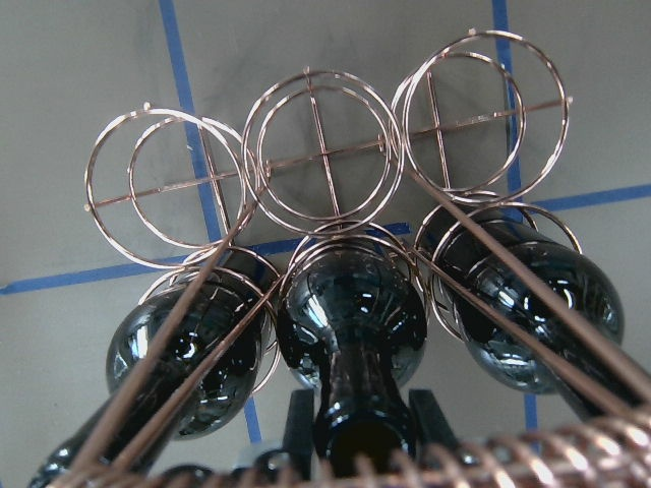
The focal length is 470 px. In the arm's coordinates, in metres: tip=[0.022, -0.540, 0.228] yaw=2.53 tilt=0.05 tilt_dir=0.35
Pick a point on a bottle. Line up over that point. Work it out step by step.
Bottle: at (351, 329)
Where the gripper would land: (351, 279)
Offset right in the picture ≈ -0.004 m
Offset up in the picture ≈ 0.024 m (as if seen from straight overhead; perspective puts the point's pixel below the landing spot)
Picture right, in the arm's axes = (cos(yaw), sin(yaw)) = (cos(2.53), sin(2.53)) = (-0.819, 0.574)
Picture up, in the arm's axes = (-sin(yaw), cos(yaw)) = (-0.574, -0.819)
Move = offset right · picture right + offset up · picture up = -0.004 · (-0.819, 0.574) + 0.024 · (-0.574, -0.819) = (-0.011, -0.022) m
Goal = tip + move = (0.022, -0.540) + (-0.011, -0.022) = (0.011, -0.562) m
Distance to move = √((-0.011)² + (-0.022)²) = 0.025 m
Lined up to begin with (within 0.02 m)? 0.025 ≥ 0.02, so no
